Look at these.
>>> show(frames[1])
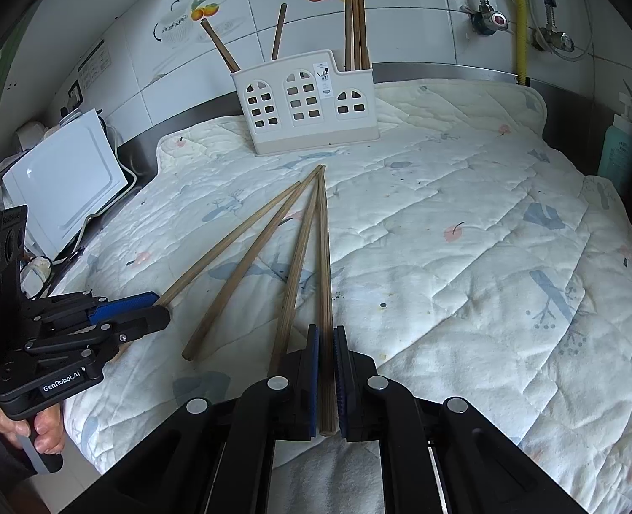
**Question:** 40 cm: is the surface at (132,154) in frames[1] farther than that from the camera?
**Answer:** Yes

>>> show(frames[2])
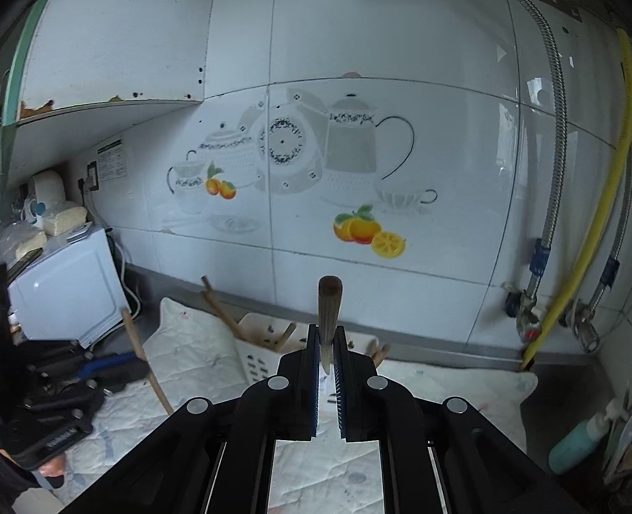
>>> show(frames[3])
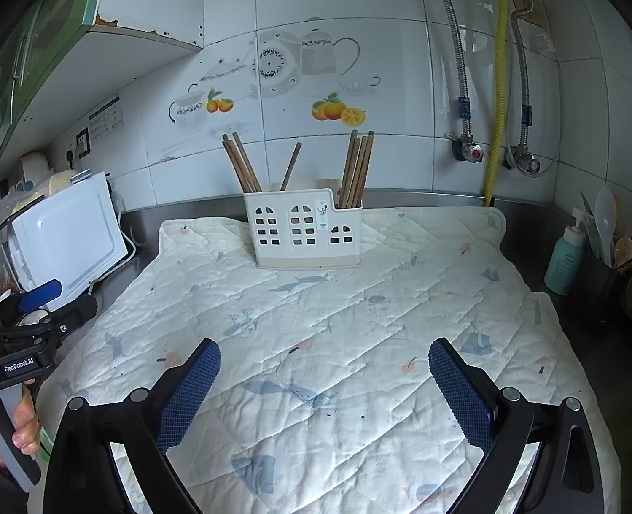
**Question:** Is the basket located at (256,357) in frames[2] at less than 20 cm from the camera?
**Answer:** No

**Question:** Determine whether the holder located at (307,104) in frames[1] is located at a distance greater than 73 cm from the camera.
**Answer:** No

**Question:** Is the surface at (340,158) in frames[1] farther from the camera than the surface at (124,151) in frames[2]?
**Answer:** No

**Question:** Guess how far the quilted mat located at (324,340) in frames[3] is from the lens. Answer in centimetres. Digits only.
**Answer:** 30.2

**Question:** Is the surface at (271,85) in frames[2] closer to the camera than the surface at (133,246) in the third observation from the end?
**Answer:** No

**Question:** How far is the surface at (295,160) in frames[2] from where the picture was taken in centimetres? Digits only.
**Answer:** 33.4

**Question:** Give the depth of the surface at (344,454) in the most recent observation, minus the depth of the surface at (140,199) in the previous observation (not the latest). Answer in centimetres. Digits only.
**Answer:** -30.7

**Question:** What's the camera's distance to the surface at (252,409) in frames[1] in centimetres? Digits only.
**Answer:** 6.1

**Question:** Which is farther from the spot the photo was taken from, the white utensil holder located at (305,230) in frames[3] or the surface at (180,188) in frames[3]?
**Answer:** surface at (180,188) in frames[3]

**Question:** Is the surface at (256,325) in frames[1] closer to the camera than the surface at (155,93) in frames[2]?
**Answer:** Yes

